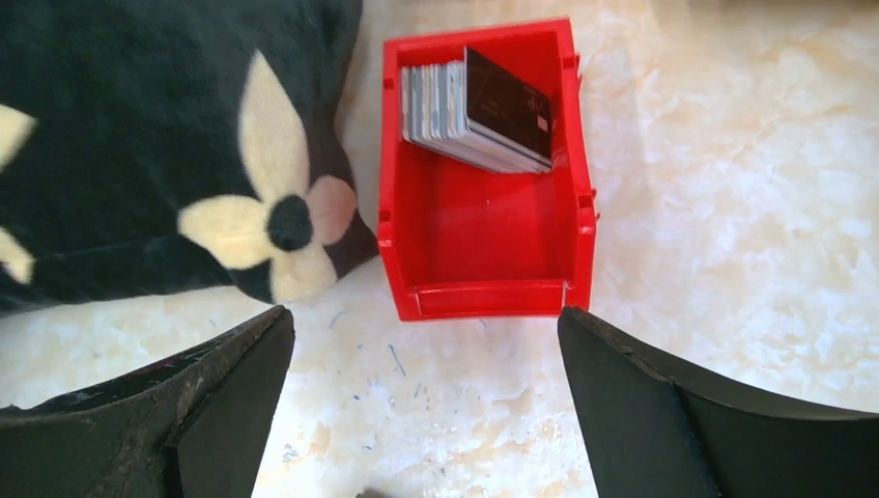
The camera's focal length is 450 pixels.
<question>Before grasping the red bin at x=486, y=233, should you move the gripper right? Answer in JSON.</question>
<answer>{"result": true}</answer>
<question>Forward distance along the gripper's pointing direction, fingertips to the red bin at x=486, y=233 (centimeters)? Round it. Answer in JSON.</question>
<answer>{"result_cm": 14}</answer>
